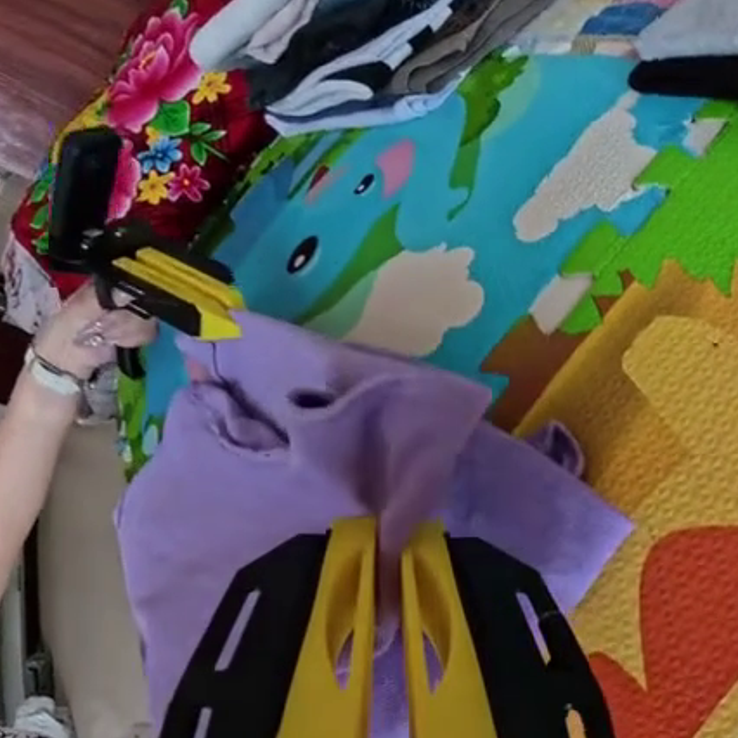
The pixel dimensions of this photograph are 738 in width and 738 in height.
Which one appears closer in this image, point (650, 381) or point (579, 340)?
point (650, 381)

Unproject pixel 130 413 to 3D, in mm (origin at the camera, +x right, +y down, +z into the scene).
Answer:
(-360, 50, 695)

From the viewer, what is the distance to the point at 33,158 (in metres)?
1.205

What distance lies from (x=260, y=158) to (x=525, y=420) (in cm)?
69.5

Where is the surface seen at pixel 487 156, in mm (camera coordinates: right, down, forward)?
(93, -179, 392)

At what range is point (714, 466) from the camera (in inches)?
6.84

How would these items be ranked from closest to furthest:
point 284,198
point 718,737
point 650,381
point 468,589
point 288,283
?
1. point 468,589
2. point 718,737
3. point 650,381
4. point 288,283
5. point 284,198

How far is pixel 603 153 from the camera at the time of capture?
310mm

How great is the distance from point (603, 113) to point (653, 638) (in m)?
0.353

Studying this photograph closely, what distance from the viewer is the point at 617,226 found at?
27.3 centimetres

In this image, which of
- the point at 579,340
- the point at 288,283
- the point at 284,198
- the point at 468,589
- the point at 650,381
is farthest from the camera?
the point at 284,198

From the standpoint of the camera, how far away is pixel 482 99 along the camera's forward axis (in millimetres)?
443

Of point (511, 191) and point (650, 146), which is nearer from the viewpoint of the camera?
point (650, 146)

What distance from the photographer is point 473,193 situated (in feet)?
1.245

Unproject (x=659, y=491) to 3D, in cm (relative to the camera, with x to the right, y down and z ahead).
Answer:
(12.6, 4.6, 18.5)

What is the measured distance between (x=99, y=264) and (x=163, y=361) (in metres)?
0.344

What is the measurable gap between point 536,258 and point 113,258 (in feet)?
0.950

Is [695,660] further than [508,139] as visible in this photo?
No

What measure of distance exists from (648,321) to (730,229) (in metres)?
0.074

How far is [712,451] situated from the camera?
177 mm

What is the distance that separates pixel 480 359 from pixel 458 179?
0.620ft

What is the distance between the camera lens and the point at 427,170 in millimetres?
439

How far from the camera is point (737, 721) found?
113 millimetres
